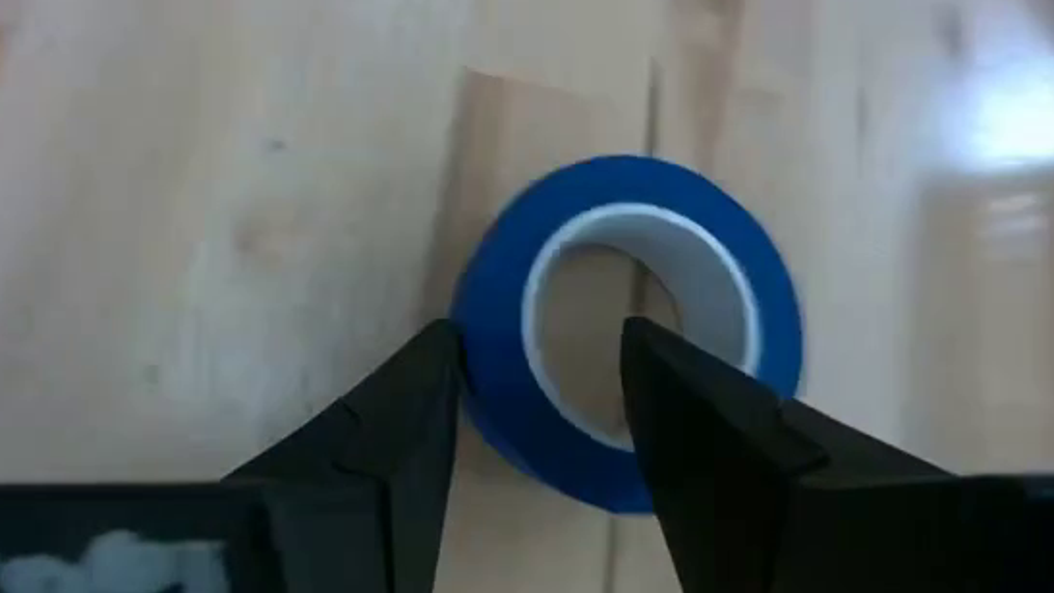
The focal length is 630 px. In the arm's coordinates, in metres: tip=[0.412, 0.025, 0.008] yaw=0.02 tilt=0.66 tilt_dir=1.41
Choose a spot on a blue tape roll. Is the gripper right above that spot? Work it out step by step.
Blue tape roll: pixel (497, 317)
Going straight down, the gripper lands at: (555, 355)
Offset right in the image ≈ -0.011 m
Offset up in the image ≈ 0.006 m
Image right, in the arm's axes = (cos(yaw), sin(yaw)) = (cos(0.02), sin(0.02)) = (1.000, 0.020)
Image up, in the arm's axes = (-sin(yaw), cos(yaw)) = (-0.020, 1.000)
Move = offset right · image right + offset up · image up = -0.011 · (1.000, 0.020) + 0.006 · (-0.020, 1.000) = (-0.011, 0.006) m
Goal = tip + move = (0.412, 0.025) + (-0.011, 0.006) = (0.401, 0.031) m
Distance to move = √((-0.011)² + 0.006²) = 0.013 m
Lined up (within 0.02 m)? 0.013 < 0.02, so yes
